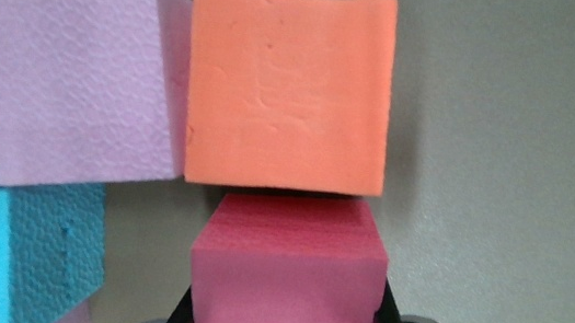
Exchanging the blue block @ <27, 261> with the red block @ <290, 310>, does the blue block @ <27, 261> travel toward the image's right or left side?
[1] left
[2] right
2
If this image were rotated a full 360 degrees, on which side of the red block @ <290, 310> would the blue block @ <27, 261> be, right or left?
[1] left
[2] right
1
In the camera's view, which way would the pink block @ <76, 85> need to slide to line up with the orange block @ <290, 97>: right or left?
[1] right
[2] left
1
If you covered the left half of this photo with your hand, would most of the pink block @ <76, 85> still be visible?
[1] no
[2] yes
1
